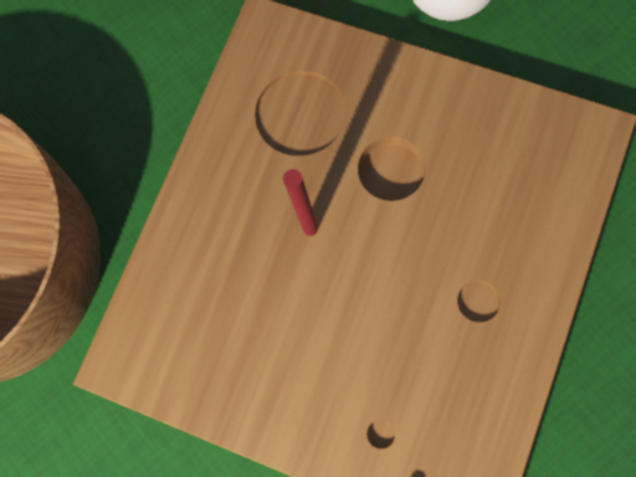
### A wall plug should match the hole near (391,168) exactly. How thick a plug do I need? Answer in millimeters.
29 mm

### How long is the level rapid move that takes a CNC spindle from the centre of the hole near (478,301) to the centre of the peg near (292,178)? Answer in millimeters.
75 mm

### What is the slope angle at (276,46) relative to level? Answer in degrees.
0°

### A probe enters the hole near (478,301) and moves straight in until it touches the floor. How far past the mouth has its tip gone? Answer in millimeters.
4 mm

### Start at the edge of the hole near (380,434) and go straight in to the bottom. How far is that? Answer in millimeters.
5 mm

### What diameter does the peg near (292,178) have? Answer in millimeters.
7 mm

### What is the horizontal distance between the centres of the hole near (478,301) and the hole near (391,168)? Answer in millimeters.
67 mm

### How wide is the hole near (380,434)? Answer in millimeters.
11 mm

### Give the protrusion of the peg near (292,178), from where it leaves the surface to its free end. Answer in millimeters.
69 mm

